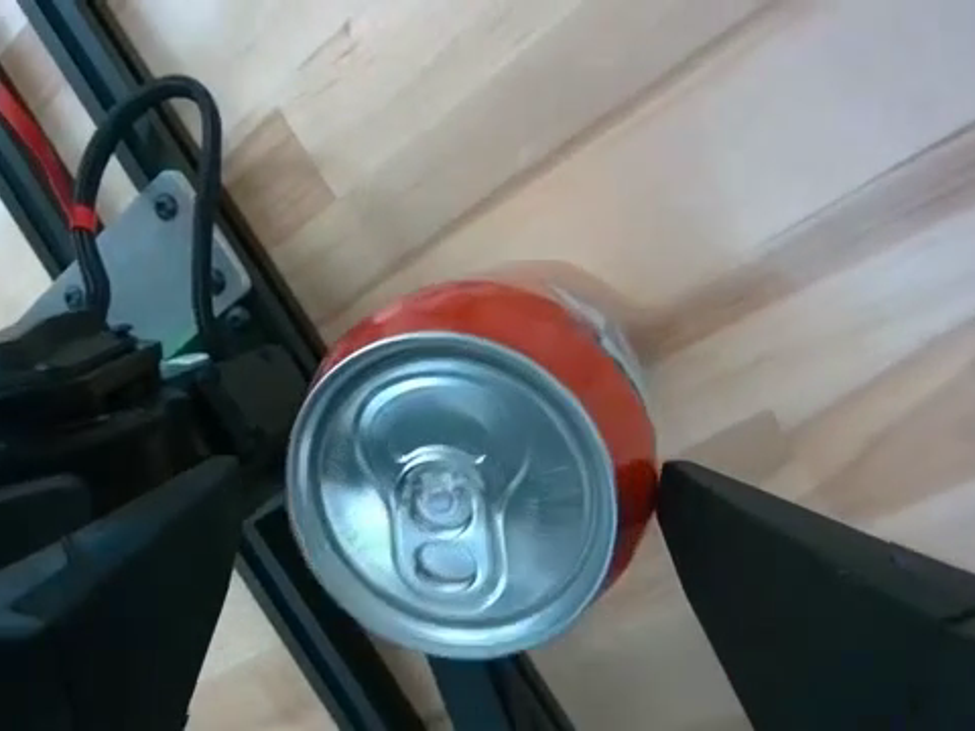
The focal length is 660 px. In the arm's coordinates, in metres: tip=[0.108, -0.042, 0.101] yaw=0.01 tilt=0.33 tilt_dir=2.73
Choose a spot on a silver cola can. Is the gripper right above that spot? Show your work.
Silver cola can: pixel (474, 453)
Going straight down, the gripper lands at: (452, 485)
Offset right in the image ≈ 0.005 m
Offset up in the image ≈ 0.009 m
Image right, in the arm's axes = (cos(yaw), sin(yaw)) = (cos(0.01), sin(0.01)) = (1.000, 0.010)
Image up, in the arm's axes = (-sin(yaw), cos(yaw)) = (-0.010, 1.000)
Move = offset right · image right + offset up · image up = 0.005 · (1.000, 0.010) + 0.009 · (-0.010, 1.000) = (0.005, 0.009) m
New position = tip + move = (0.108, -0.042) + (0.005, 0.009) = (0.113, -0.033) m
Distance to move = √(0.005² + 0.009²) = 0.010 m
Lined up (within 0.02 m)? 0.010 < 0.02, so yes
